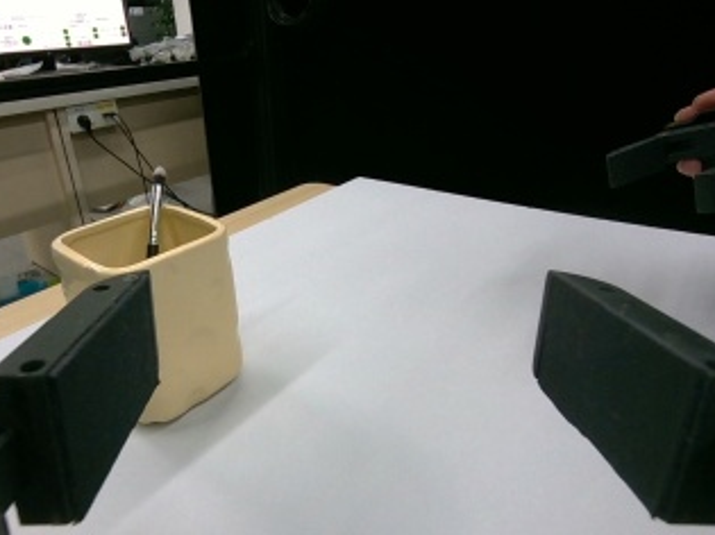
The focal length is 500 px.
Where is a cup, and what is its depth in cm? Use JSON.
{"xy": [169, 318], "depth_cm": 26.4}
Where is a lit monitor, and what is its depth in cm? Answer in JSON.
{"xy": [37, 21], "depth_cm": 164.4}
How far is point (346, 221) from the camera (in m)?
0.596
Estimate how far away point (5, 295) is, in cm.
177.0
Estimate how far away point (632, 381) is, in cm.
7.5
